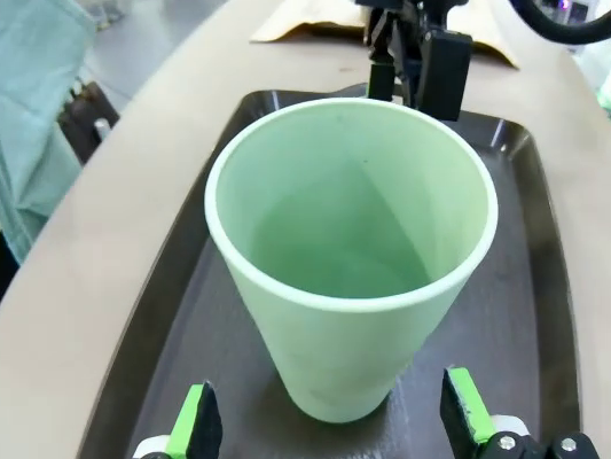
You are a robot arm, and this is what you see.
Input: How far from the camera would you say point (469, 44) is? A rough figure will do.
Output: I'd say 0.21 m.
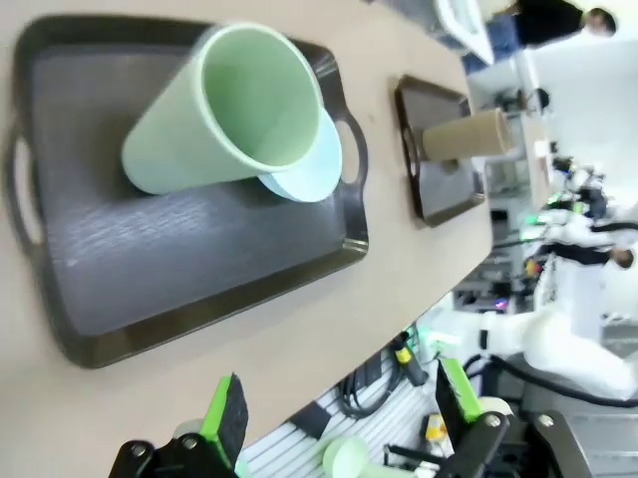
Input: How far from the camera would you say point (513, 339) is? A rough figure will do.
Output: I'd say 0.82 m.
